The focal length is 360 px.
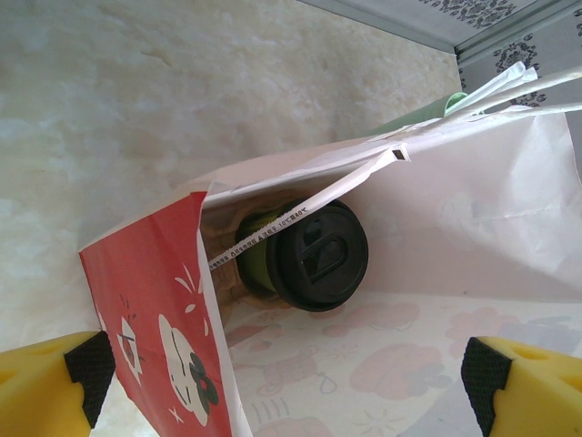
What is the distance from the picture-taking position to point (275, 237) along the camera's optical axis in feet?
0.833

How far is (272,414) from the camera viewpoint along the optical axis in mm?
188

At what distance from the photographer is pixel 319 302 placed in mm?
259

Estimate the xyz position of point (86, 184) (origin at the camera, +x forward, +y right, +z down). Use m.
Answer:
(0.292, -0.163, -0.030)

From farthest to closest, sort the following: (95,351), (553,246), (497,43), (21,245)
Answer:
(497,43) > (21,245) > (553,246) > (95,351)

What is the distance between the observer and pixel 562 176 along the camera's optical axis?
196mm

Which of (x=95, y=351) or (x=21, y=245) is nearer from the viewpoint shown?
(x=95, y=351)

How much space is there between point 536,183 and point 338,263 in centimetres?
13.3

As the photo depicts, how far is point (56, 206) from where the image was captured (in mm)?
278

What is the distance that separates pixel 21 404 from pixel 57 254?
0.244m

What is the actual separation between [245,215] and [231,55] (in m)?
0.190

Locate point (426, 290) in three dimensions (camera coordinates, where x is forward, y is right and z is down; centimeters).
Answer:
(27.6, 10.9, 5.4)

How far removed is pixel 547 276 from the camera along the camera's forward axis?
210 millimetres

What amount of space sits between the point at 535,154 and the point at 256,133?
0.268 meters

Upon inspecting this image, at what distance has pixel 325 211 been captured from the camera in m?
0.261

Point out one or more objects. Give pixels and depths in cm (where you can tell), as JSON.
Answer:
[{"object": "paper-wrapped straw", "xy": [309, 205]}, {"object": "takeout coffee", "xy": [309, 257], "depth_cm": 25.4}]

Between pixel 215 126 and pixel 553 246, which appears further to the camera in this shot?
pixel 215 126

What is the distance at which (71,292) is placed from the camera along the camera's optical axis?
275 millimetres
